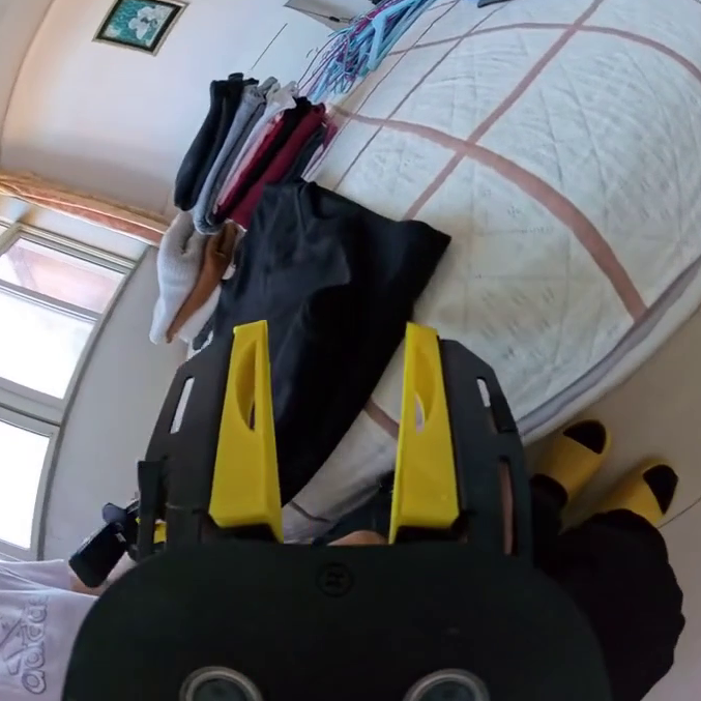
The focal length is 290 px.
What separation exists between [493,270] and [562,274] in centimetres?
4.4

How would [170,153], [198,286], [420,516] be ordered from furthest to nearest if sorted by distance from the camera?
[170,153], [198,286], [420,516]

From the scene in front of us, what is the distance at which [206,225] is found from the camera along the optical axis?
0.611 m

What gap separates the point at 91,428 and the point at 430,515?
5.188ft

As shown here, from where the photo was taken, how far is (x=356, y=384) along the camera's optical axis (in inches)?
8.54

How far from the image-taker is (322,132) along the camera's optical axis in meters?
0.495

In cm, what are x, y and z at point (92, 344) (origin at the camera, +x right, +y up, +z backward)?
(-145.0, 5.7, -125.3)

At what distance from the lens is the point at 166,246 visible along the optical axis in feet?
2.212

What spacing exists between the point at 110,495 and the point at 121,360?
734 millimetres

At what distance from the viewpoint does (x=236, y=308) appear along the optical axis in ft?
1.773

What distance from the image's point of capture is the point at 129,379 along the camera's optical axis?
1.261 meters

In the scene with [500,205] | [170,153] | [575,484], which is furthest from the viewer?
[170,153]

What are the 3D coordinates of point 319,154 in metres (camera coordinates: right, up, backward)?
(-0.064, 0.418, -0.543)

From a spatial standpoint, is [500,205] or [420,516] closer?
[420,516]

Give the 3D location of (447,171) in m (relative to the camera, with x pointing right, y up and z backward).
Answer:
(0.079, 0.146, -0.206)

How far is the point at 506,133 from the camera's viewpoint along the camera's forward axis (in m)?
0.165

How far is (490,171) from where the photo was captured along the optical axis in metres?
0.174

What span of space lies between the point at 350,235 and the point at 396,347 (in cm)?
11.1

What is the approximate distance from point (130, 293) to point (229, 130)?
167.6 centimetres

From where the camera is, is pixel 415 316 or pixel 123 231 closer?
pixel 415 316

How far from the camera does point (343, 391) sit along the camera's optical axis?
0.219 m

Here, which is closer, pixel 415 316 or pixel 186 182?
pixel 415 316

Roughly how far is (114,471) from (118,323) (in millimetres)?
907
